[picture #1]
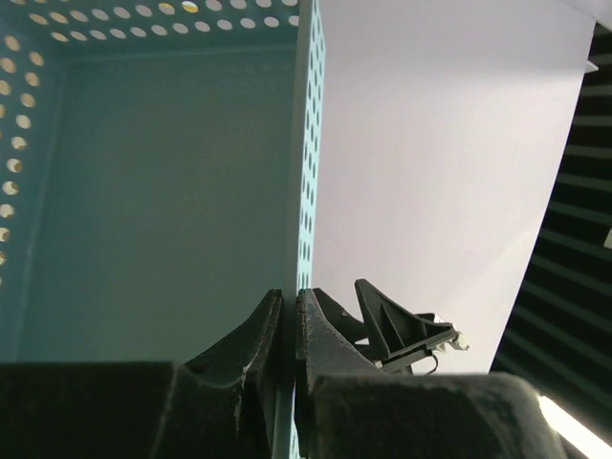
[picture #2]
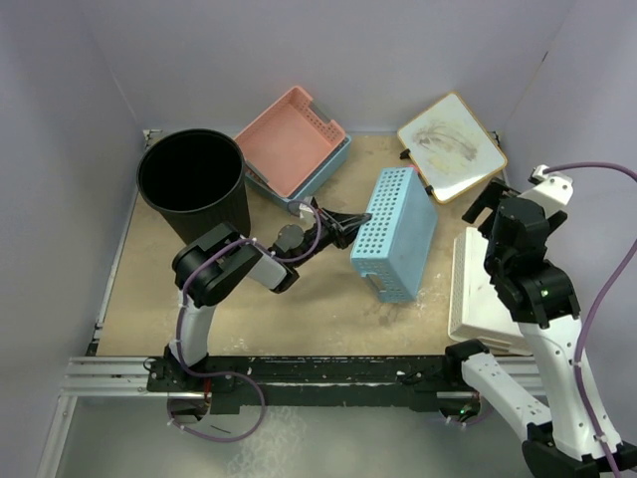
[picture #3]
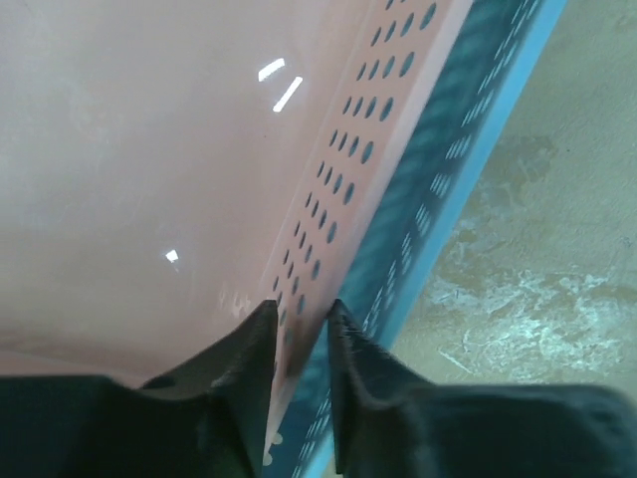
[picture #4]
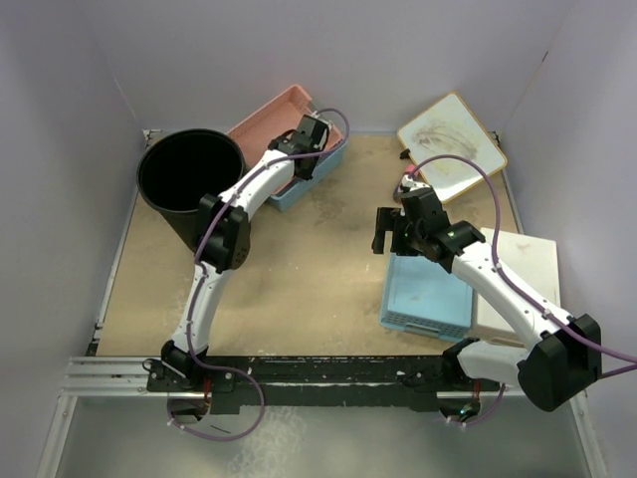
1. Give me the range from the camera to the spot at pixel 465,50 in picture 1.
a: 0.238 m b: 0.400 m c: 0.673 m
c
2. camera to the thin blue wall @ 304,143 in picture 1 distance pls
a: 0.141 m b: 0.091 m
a
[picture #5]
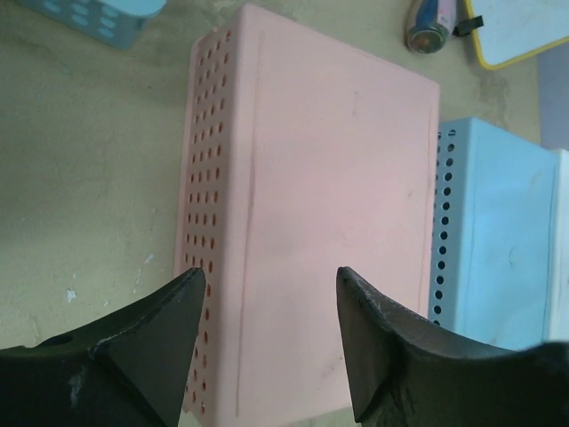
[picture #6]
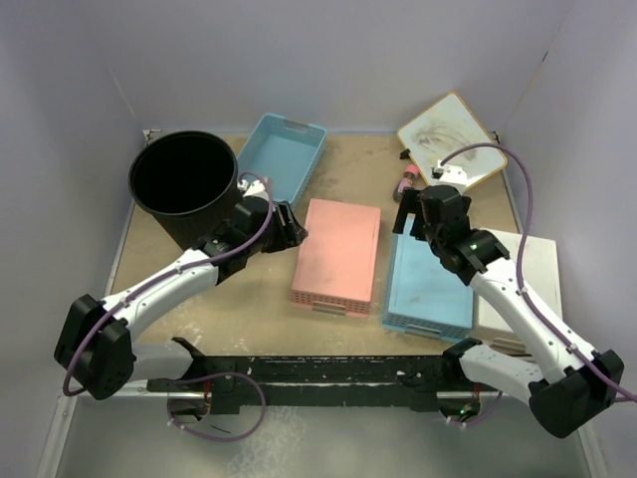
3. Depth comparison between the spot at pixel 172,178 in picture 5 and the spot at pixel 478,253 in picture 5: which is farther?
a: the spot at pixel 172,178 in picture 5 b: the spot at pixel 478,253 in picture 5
b
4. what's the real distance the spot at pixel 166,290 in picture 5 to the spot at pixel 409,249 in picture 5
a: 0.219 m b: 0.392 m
a
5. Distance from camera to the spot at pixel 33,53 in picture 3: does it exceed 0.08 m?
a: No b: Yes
b
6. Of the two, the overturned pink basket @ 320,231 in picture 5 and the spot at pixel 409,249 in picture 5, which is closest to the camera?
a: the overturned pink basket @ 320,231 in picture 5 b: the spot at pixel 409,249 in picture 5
a
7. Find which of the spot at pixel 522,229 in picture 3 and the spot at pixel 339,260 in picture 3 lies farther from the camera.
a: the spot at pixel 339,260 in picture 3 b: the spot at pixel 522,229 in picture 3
b
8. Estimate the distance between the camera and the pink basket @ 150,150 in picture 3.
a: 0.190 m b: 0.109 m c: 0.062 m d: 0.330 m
a
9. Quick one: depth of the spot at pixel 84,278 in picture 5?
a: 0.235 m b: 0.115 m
a
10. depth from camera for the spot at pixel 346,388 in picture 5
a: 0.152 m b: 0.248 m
b
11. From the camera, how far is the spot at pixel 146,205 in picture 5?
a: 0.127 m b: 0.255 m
b
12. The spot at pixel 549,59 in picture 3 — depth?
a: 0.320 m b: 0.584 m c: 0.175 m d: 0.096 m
c
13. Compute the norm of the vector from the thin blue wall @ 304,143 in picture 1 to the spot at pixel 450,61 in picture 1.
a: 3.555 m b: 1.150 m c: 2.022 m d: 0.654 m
d
